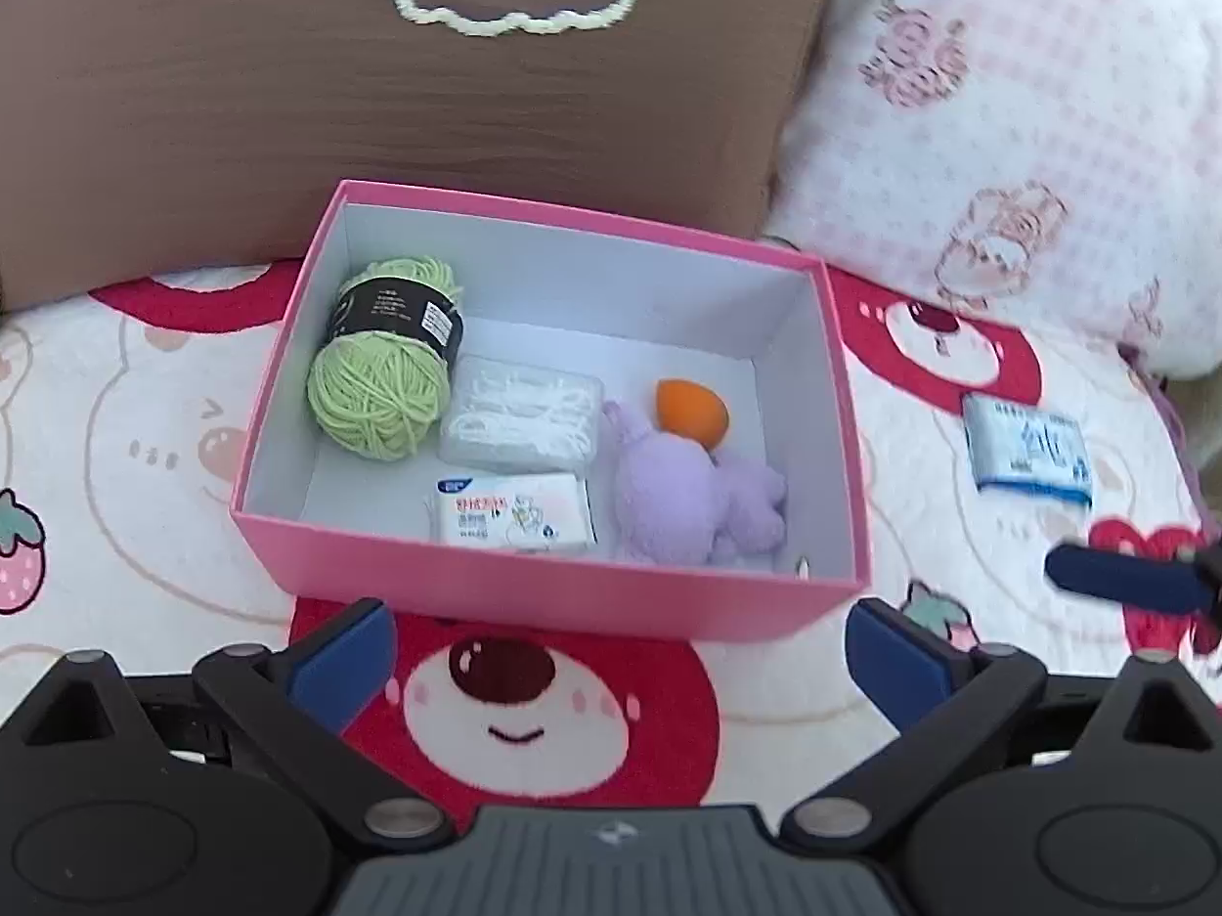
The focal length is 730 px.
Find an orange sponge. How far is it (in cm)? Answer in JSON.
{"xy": [690, 409], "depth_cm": 43.3}
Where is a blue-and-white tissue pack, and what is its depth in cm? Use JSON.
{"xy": [1022, 448], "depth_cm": 49.6}
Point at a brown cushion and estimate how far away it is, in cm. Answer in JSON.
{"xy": [191, 46], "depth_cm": 33.3}
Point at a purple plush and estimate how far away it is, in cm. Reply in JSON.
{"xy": [684, 505], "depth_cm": 39.3}
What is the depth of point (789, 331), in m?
0.446
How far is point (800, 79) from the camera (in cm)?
47.3
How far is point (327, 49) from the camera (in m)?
0.355
